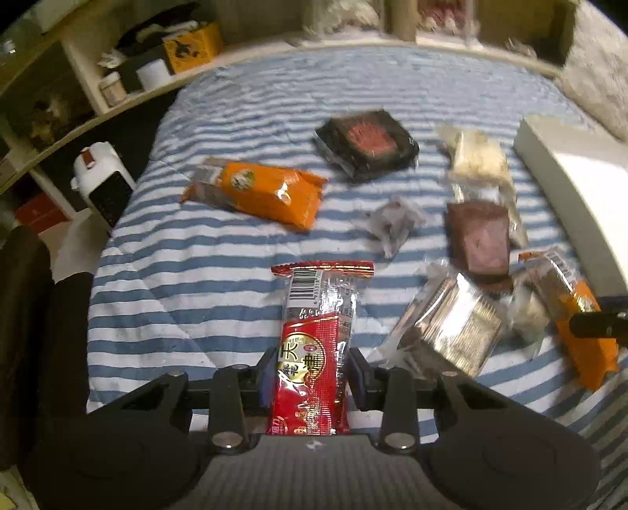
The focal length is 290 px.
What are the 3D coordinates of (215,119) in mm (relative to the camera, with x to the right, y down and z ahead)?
(-125, -212, 316)

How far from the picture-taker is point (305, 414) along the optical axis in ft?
0.42

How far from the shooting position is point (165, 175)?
27.0 cm

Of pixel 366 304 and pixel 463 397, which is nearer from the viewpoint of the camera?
pixel 463 397

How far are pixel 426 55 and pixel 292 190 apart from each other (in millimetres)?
462

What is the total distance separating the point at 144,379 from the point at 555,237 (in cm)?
39.4

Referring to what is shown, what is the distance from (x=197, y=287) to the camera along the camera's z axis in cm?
20.2

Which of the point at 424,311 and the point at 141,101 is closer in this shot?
the point at 424,311

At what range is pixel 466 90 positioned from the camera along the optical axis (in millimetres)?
338

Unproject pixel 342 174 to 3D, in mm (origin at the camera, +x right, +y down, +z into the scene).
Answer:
(27, -103, 258)

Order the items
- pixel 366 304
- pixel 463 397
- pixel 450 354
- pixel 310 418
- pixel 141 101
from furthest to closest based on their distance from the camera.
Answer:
pixel 141 101 > pixel 366 304 > pixel 450 354 > pixel 310 418 > pixel 463 397

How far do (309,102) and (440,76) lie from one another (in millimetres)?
243

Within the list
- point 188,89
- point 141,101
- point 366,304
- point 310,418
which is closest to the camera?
point 310,418

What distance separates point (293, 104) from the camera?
1.048ft

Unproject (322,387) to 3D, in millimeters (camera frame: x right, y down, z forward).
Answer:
(4, 48, 135)

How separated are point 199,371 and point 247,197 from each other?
0.14 m

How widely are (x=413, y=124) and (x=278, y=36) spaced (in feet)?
1.69

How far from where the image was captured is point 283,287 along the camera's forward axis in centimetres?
20.5

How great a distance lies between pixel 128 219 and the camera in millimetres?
248

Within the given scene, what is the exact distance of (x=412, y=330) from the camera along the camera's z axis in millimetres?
165

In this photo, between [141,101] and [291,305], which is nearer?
[291,305]

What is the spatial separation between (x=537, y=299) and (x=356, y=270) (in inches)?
5.49

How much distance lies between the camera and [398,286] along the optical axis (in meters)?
0.21
